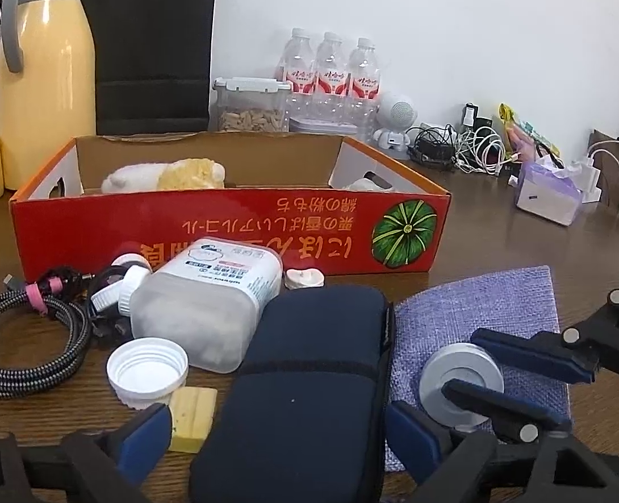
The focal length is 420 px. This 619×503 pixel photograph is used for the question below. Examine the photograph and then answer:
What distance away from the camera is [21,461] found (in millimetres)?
68

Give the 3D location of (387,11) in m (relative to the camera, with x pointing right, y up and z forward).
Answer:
(0.160, 0.481, 0.738)

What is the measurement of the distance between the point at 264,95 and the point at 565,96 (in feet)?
2.773

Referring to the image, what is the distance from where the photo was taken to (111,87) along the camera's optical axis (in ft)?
1.851

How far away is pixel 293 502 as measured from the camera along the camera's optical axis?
0.119 m

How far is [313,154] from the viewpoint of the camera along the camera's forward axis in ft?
1.691

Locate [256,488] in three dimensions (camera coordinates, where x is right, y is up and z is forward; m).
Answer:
(-0.017, -0.080, 0.127)

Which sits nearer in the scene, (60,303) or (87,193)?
(60,303)

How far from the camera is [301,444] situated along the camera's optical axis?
13.9 cm

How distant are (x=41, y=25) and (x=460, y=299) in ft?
1.716

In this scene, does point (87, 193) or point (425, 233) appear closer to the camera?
point (425, 233)

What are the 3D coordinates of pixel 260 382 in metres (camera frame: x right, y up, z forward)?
(-0.020, -0.055, 0.173)

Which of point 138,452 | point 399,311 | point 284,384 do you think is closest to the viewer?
point 138,452

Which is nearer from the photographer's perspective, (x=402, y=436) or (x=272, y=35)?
(x=402, y=436)

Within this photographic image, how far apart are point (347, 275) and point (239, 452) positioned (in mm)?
204

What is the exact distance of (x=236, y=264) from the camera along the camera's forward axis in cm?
23.7

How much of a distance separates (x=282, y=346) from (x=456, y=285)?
95 mm

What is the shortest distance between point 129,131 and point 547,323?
61.2cm

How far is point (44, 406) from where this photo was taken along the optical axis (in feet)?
0.565

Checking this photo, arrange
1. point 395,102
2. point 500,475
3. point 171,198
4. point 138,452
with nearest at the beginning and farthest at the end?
point 500,475
point 138,452
point 171,198
point 395,102

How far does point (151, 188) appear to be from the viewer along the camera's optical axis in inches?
14.12

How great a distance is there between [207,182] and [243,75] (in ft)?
1.502

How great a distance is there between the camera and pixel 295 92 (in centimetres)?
71.1
